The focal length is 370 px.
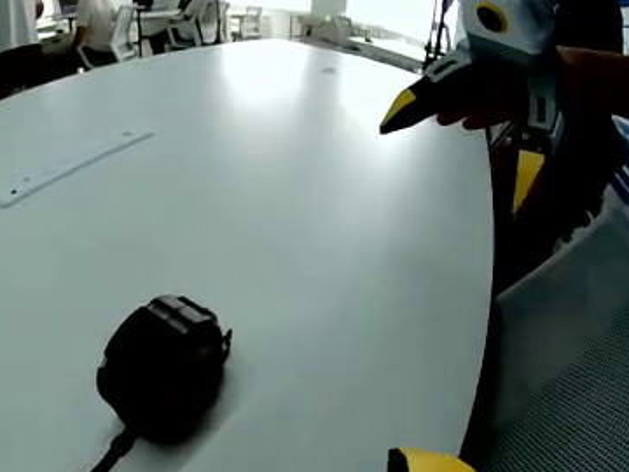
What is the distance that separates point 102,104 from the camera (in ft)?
2.199

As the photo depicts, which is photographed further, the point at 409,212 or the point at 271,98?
the point at 271,98

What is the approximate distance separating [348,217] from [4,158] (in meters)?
0.559

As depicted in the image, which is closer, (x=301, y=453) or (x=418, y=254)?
(x=301, y=453)

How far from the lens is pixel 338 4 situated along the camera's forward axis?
14.495 feet

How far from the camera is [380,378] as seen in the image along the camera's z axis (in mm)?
283

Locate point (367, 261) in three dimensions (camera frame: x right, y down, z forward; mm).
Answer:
(57, 26, 394)

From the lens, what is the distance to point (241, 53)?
1197 millimetres

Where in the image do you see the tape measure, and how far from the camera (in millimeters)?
[165, 366], 187 millimeters

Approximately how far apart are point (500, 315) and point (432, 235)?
0.434 ft

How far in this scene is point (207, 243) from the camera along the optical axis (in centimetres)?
36.7

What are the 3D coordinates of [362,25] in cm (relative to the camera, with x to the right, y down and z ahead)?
(84.1, -280.2, 445.2)

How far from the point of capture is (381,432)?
0.246m

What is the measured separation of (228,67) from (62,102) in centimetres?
49.1

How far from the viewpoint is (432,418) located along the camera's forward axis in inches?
10.31

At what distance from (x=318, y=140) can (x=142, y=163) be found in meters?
0.294

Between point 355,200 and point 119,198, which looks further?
point 355,200

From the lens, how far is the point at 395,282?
0.376 m
